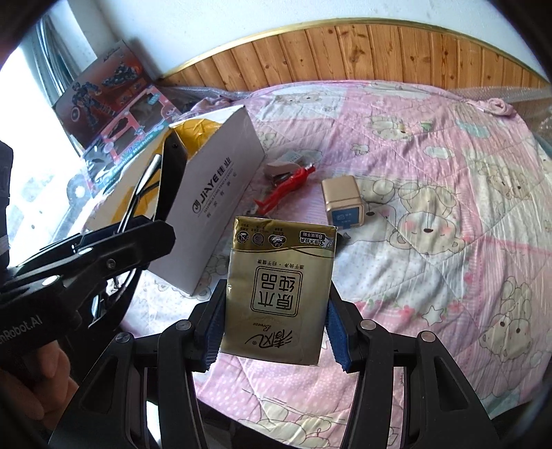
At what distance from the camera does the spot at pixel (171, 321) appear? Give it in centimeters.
Somewhere near 26.5 centimeters.
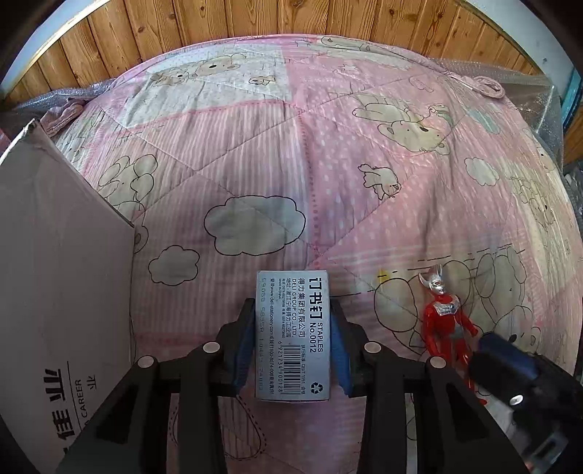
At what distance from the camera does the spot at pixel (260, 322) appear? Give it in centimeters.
Somewhere near 10.6 centimeters.
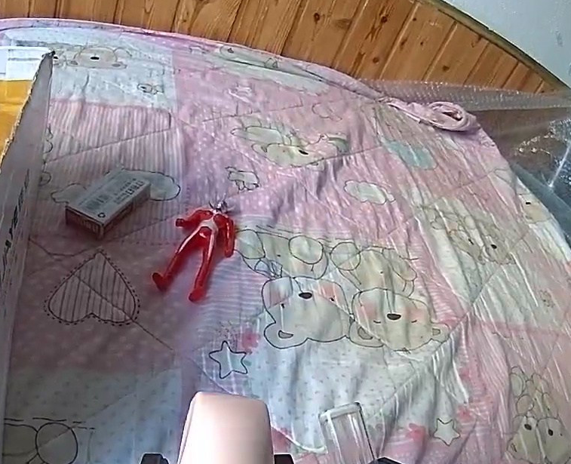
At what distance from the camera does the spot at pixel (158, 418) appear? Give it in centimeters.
Somewhere near 24.7 centimeters.
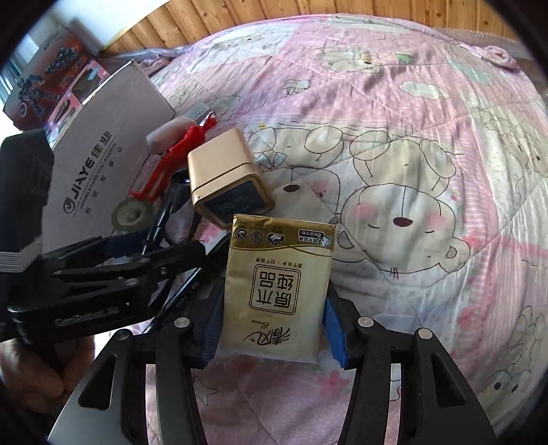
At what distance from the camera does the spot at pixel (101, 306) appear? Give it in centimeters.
Somewhere near 6.9 centimeters.
